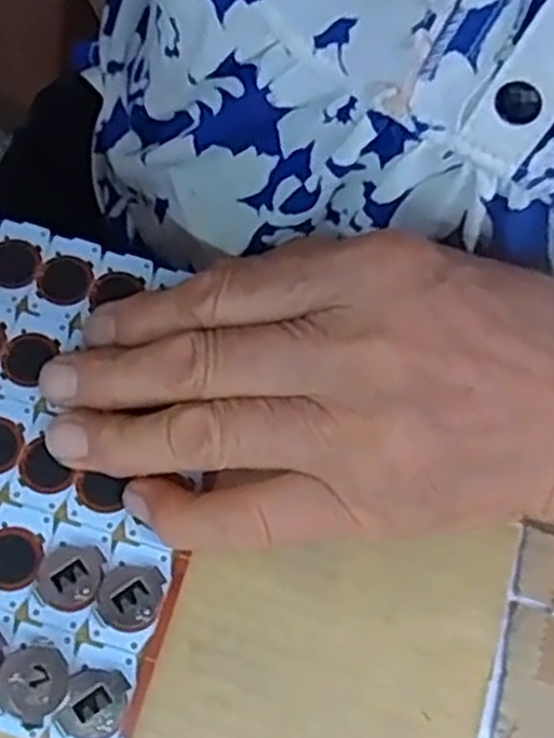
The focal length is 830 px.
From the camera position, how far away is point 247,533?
0.210 meters

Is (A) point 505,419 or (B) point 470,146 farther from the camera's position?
(B) point 470,146

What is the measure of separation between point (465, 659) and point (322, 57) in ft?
0.577

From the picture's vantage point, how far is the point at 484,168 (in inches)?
9.43

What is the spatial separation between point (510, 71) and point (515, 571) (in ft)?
0.454

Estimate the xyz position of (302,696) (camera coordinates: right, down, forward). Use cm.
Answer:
(0.7, 9.1, 22.6)

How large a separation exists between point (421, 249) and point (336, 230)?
0.076 meters

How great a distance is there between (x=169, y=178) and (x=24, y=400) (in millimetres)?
109

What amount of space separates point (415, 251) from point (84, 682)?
0.463 ft

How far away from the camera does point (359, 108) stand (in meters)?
0.249

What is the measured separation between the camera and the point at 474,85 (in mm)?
226

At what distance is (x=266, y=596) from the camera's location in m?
0.238

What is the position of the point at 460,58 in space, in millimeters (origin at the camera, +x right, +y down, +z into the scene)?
(46, -79, 224)

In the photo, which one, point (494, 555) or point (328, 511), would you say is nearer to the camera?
point (328, 511)

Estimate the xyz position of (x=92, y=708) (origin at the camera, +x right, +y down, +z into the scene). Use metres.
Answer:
(-0.049, 0.090, 0.211)

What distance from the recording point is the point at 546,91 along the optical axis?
0.717 ft

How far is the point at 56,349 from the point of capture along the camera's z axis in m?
0.256

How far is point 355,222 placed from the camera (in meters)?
0.272

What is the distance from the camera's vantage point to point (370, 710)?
0.745 ft

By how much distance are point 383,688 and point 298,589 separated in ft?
0.116
